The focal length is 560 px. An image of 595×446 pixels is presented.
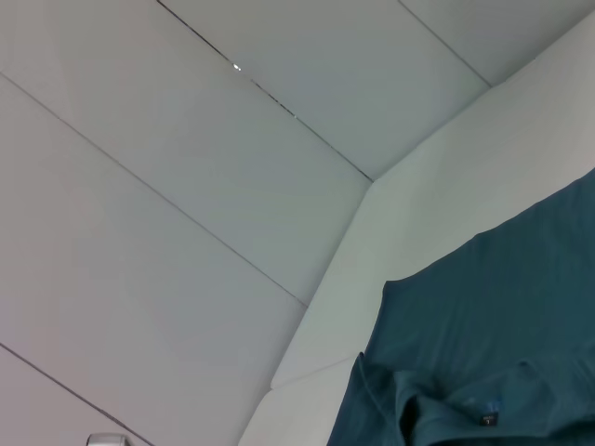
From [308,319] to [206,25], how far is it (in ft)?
2.11

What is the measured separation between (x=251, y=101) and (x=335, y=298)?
49.4 cm

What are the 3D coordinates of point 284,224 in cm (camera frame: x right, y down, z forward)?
(-3.9, -0.2, 120.4)

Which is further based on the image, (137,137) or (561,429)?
(137,137)

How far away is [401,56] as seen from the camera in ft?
3.59

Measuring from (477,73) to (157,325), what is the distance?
2.463 ft

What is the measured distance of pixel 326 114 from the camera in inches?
49.36

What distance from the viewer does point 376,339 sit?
2.508 ft

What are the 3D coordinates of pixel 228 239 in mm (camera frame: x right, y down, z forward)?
(-150, 28, 1127)

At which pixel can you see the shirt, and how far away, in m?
(493, 353), 0.532 m

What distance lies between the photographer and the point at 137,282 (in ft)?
3.33

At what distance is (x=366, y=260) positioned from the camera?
1.04 metres

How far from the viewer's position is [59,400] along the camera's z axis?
2.954ft

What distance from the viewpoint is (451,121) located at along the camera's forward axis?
3.799 ft

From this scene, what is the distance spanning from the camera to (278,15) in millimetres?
1116

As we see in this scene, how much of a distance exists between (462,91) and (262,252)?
50.8 cm

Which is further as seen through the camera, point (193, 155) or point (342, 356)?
point (193, 155)

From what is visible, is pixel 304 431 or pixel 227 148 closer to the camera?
pixel 304 431
